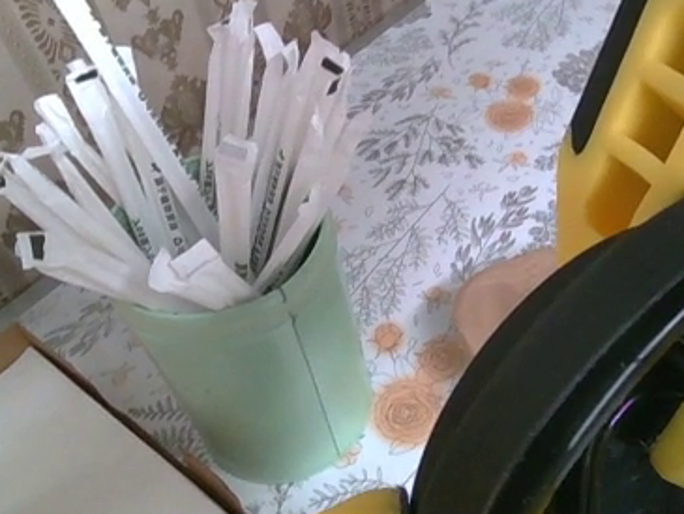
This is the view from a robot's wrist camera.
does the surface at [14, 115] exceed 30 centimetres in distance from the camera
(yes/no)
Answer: Yes.
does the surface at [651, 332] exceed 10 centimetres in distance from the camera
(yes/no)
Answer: No.
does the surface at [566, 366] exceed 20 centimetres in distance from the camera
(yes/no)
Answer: No.
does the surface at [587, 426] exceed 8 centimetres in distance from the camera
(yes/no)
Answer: No.
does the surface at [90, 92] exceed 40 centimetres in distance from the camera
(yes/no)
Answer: No.
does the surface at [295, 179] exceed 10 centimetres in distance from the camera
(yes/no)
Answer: Yes.
